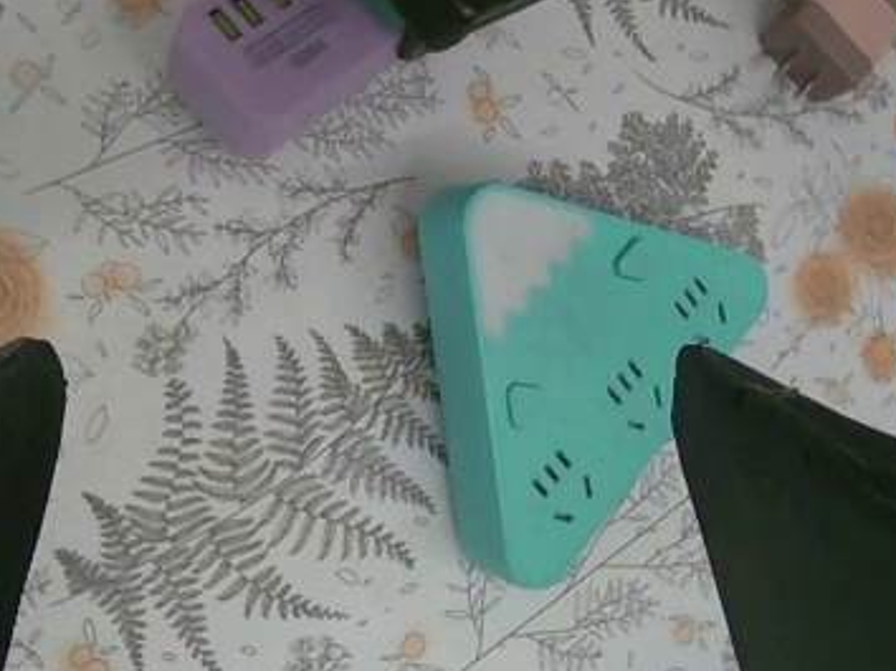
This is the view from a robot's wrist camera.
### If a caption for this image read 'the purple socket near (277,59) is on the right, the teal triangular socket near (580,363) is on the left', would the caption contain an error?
Yes

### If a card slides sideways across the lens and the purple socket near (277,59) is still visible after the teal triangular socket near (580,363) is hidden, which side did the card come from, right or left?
Right

